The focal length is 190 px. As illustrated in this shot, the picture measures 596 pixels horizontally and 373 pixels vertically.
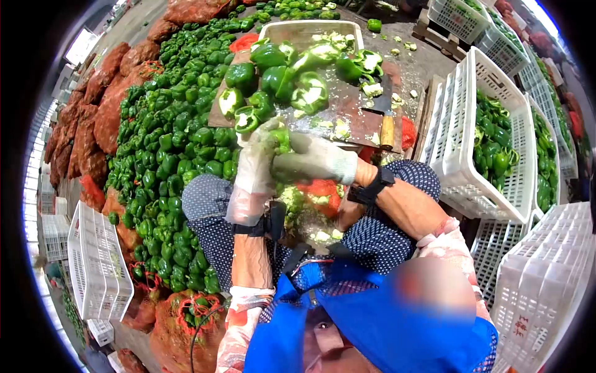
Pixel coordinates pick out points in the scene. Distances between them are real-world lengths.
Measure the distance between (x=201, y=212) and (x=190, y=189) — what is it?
0.052m

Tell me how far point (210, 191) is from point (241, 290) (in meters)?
0.192

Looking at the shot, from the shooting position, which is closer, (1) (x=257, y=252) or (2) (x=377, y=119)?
(1) (x=257, y=252)

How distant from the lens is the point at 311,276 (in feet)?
1.109

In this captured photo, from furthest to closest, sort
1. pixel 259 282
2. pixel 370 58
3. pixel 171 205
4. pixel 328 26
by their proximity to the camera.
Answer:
pixel 171 205 > pixel 328 26 > pixel 370 58 > pixel 259 282

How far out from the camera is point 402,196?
26.5 centimetres

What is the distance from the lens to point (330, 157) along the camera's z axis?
26.6cm

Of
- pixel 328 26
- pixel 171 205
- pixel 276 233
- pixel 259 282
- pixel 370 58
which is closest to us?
pixel 259 282

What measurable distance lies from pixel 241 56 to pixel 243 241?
56.1cm

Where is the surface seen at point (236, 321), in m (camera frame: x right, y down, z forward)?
(-0.129, 0.213, 0.244)

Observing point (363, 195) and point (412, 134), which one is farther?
point (412, 134)

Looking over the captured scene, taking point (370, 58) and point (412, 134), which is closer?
point (370, 58)

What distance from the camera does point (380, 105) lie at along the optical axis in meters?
0.426

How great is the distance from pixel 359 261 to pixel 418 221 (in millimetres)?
151

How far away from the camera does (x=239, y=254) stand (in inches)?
11.44

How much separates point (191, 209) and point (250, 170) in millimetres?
168

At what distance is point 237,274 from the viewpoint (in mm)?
284

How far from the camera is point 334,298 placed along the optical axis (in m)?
0.218

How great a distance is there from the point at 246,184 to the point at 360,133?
298 millimetres

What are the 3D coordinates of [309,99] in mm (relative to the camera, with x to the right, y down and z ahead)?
(-13, -221, 414)

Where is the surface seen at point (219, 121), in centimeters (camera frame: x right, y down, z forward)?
(-26.5, -19.8, 45.9)

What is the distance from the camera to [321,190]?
68.9 centimetres

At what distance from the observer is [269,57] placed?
0.377 meters
